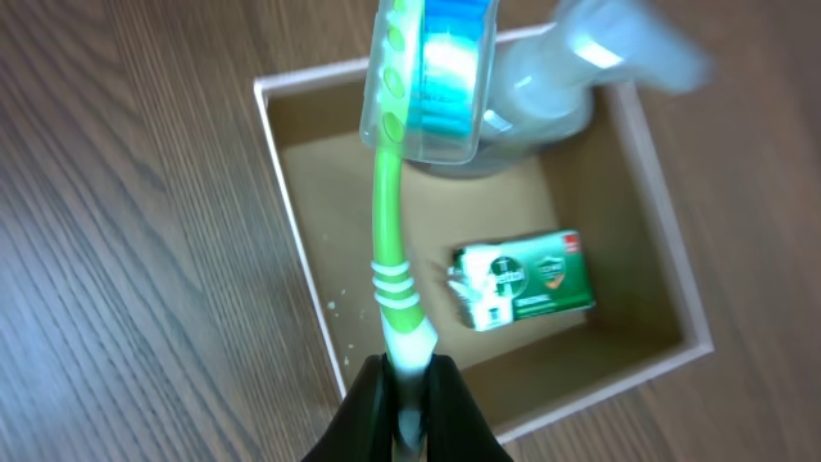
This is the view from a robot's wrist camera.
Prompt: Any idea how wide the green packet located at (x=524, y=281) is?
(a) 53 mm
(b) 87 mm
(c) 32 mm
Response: (a)

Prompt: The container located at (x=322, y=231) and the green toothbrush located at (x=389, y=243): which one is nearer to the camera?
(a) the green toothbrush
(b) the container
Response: (a)

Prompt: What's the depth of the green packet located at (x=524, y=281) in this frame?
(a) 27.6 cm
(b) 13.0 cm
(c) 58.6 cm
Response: (a)

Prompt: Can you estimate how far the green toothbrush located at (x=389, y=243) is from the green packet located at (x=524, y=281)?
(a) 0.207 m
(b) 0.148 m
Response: (a)

